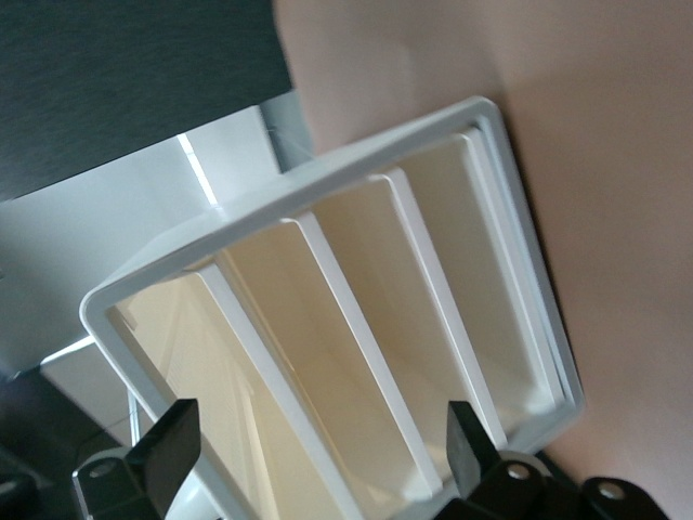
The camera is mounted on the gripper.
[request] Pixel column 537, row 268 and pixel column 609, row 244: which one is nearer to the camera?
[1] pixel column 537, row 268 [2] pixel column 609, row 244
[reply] [2] pixel column 609, row 244
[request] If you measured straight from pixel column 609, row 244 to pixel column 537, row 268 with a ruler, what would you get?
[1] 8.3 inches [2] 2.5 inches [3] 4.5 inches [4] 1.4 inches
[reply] [2] 2.5 inches
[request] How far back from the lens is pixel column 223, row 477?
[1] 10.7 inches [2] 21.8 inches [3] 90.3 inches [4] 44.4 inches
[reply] [1] 10.7 inches
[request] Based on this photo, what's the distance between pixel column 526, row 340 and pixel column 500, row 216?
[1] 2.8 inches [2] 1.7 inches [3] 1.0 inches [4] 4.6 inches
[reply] [4] 4.6 inches
